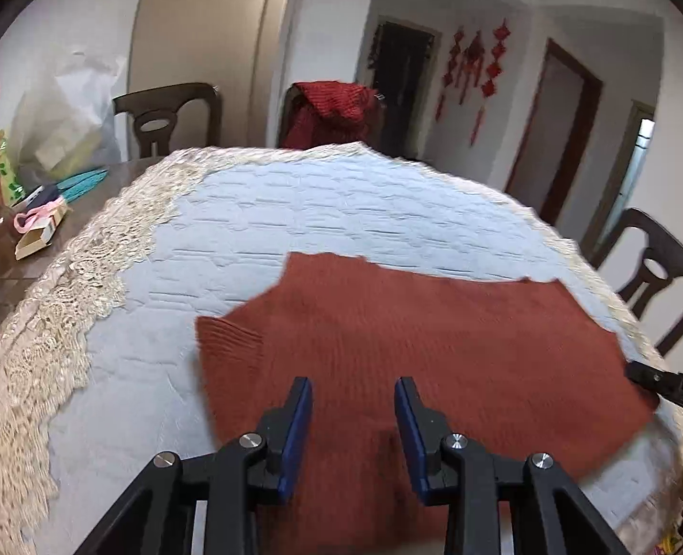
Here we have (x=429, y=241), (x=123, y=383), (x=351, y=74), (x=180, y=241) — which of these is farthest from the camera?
(x=351, y=74)

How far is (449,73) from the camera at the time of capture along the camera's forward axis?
2.60 m

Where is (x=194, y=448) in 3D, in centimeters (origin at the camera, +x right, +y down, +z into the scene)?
(-7.2, 8.0, 11.1)

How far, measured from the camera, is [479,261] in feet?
1.01

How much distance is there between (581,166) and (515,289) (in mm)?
3019

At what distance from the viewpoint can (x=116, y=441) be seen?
0.327 ft

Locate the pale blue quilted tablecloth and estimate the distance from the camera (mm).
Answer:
[308, 208], 342 mm

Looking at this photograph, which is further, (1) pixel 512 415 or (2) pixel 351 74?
(2) pixel 351 74

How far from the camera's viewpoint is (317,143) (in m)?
1.02

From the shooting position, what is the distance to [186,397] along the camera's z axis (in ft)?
0.43

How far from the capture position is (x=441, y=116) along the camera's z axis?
2.88 m

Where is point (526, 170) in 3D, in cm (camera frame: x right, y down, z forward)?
(175.3, -107.9, 229.7)

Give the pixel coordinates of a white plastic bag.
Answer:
[69,117]

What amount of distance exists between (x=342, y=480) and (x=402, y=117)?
13.181ft

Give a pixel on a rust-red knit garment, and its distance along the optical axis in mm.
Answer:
[427,352], 166 mm

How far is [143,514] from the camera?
4.2 centimetres

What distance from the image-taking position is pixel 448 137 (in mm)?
2759

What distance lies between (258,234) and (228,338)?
150mm

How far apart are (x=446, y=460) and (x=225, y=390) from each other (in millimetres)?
106

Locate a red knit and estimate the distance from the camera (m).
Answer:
(336, 108), 0.921 m

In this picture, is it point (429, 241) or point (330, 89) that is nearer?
point (429, 241)
